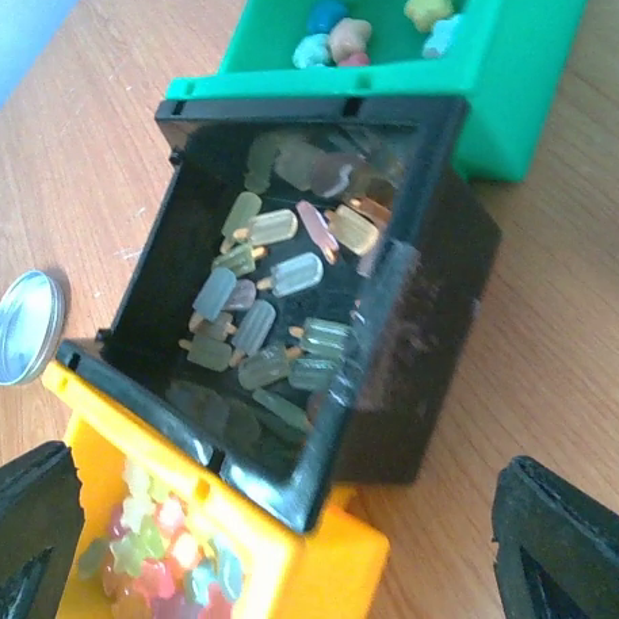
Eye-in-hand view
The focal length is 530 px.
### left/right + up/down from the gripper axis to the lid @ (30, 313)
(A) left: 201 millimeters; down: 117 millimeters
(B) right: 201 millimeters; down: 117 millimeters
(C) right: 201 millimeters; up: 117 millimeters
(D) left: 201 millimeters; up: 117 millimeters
(A) left: 201 millimeters; down: 117 millimeters

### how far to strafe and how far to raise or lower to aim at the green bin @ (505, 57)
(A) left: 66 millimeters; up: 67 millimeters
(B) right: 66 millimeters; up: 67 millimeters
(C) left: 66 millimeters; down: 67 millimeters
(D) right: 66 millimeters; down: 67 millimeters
(B) right: 66 millimeters; up: 67 millimeters

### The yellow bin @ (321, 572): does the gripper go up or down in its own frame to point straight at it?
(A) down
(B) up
(A) down

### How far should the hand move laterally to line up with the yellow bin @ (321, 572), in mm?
Right: 9 millimeters

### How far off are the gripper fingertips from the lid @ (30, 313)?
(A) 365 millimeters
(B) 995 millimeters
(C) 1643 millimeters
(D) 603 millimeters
(A) 365 millimeters

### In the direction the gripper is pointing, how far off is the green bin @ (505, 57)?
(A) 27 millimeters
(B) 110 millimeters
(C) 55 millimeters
(B) 110 millimeters

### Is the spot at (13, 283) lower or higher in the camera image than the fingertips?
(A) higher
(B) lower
(A) higher

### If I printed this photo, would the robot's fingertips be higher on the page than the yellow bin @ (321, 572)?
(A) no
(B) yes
(B) yes

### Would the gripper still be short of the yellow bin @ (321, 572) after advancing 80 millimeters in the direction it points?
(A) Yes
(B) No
(B) No

